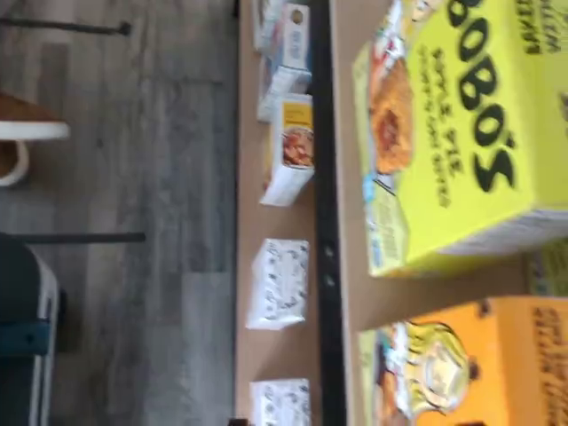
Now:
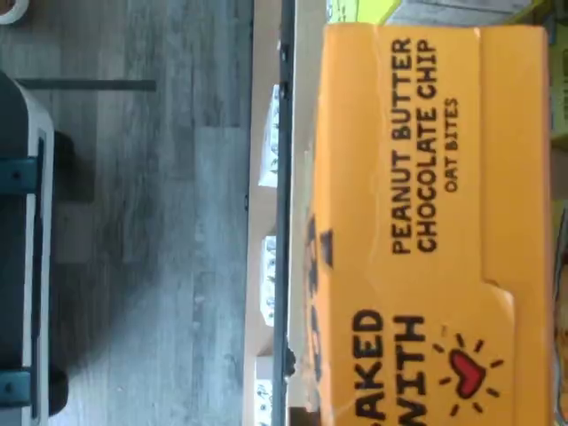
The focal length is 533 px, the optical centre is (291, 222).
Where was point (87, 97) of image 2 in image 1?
[79, 250]
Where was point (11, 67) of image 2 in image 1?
[6, 224]
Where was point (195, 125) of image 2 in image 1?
[182, 271]
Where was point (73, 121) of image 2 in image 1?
[63, 272]
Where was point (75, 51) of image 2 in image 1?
[69, 208]
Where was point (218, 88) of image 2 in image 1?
[204, 236]
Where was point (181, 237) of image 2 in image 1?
[167, 383]
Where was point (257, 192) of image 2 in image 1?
[244, 334]
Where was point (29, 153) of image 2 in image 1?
[40, 316]
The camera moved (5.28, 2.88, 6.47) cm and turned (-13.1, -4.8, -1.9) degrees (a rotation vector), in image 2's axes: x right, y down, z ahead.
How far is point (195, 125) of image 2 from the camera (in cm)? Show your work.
Match in image 1: (182, 271)
Lens distortion: small
Corrected for the turn = (182, 271) rotated by (13.1, 4.8, 1.9) degrees = (228, 146)
Parallax in x = 228 - 195 = 33 px
Pixels from centre = 228 - 291 = -63 px
Depth = (focal length * move right - pixels from centre * move ahead) / parallax = (533 * 5.28 - (-63) * 6.47) / 33 = (2814.24 - (-407.61)) / 33 = 3221.85 / 33 = 97.6 cm
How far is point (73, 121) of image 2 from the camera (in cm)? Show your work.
Match in image 1: (63, 272)
Lens distortion: small
Corrected for the turn = (63, 272) rotated by (13.1, 4.8, 1.9) degrees = (114, 143)
Parallax in x = 114 - 73 = 41 px
Pixels from centre = 114 - 291 = -177 px
Depth = (focal length * move right - pixels from centre * move ahead) / parallax = (533 * 5.28 - (-177) * 6.47) / 41 = (2814.24 - (-1145.19)) / 41 = 3959.43 / 41 = 96.6 cm
